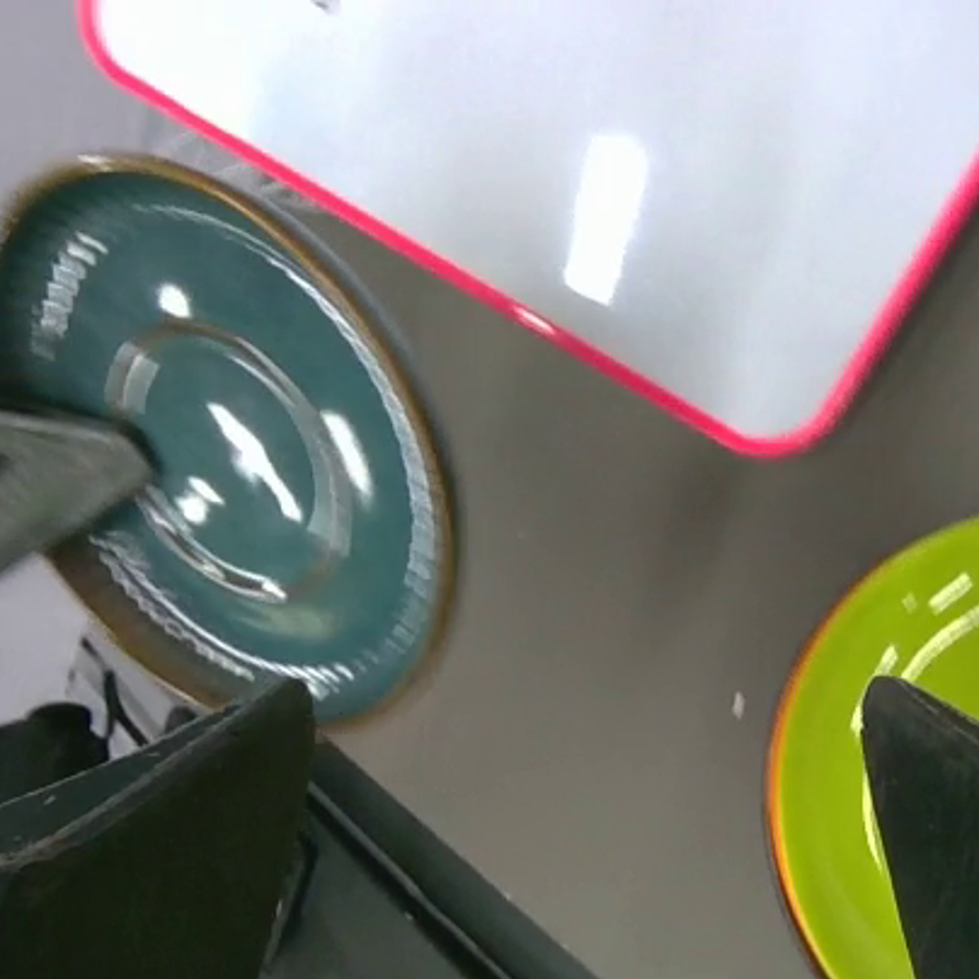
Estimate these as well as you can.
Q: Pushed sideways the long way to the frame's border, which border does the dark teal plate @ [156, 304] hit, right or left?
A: right
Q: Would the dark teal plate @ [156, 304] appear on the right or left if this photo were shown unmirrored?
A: left
